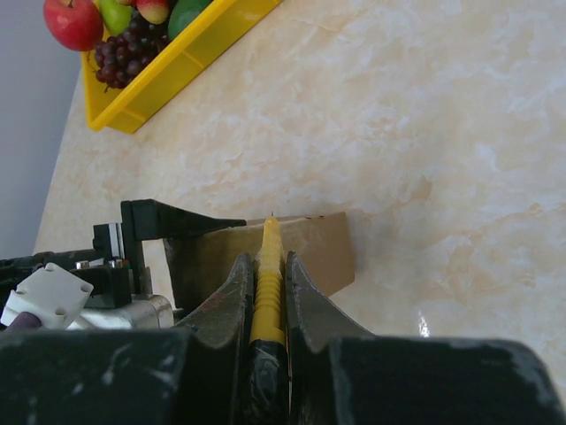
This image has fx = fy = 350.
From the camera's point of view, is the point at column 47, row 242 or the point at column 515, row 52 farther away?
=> the point at column 47, row 242
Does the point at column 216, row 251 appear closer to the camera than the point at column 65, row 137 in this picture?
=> yep
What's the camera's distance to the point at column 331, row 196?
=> ~33.2 cm
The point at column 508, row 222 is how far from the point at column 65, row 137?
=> ~73.3 cm
